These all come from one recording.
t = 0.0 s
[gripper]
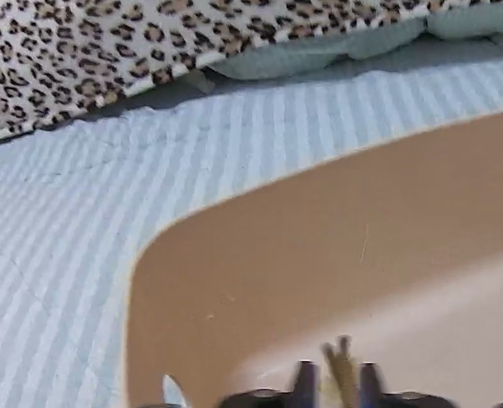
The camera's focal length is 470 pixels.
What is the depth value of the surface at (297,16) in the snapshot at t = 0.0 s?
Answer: 53.7 centimetres
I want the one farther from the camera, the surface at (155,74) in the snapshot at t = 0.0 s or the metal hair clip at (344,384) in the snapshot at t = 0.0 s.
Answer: the surface at (155,74) in the snapshot at t = 0.0 s
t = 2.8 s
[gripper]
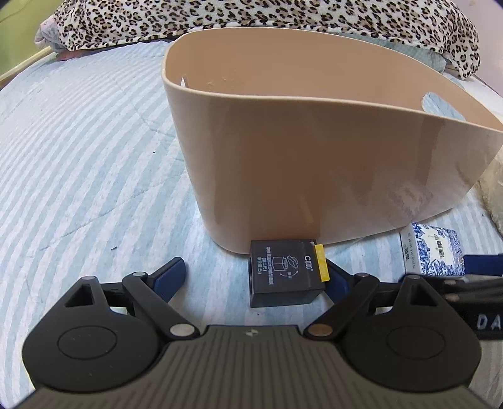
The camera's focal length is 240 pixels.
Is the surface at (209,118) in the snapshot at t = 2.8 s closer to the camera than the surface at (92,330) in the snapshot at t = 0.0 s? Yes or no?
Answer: yes
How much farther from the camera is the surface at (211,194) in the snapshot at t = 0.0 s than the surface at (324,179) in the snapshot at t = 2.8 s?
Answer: 33.4 centimetres
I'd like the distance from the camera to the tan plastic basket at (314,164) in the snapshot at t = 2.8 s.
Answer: 8.7 centimetres
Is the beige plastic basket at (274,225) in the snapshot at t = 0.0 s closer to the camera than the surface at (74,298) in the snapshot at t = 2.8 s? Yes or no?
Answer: no
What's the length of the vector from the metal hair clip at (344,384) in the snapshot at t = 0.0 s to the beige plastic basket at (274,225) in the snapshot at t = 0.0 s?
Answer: 9.9 centimetres
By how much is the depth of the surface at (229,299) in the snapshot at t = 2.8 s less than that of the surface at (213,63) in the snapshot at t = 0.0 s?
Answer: 46.4 centimetres
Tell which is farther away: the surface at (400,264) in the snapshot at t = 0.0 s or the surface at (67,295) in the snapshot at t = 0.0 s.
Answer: the surface at (67,295) in the snapshot at t = 0.0 s
